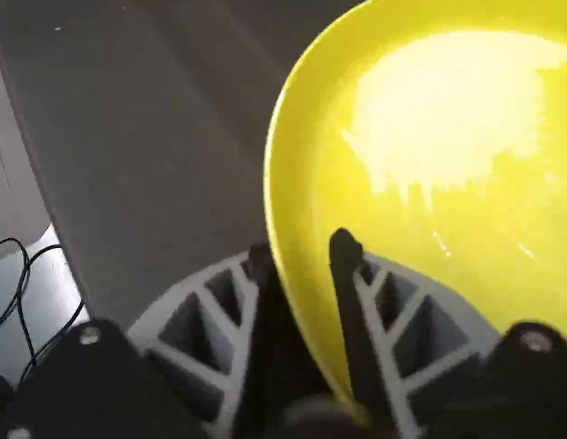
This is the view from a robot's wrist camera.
Q: What's the depth to the point at (248,245) in cm? Leave out the unit.
A: 12.8
Q: Which is the more distant of the point at (477,342) and the point at (201,88)?
A: point at (201,88)
Q: please estimate depth for the point at (544,160)
In cm, please. Leave out the unit.
A: 14.1
